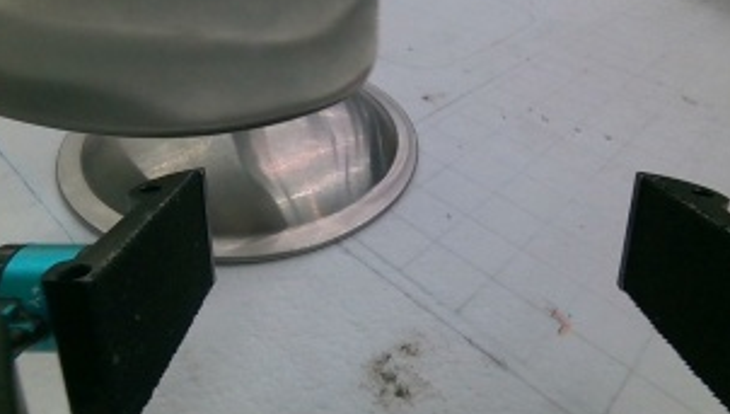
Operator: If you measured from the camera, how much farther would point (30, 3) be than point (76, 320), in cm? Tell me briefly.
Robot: by 6 centimetres
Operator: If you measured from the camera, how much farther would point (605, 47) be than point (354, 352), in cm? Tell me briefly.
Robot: by 18 centimetres
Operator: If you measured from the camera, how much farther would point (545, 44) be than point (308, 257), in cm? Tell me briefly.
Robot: by 15 centimetres
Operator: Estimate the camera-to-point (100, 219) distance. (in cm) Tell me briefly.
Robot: Maybe 18 centimetres.
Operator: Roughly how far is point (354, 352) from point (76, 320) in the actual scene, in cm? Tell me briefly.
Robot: Somewhere around 10 centimetres.
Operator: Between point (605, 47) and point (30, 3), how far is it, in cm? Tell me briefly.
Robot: Roughly 32 centimetres.
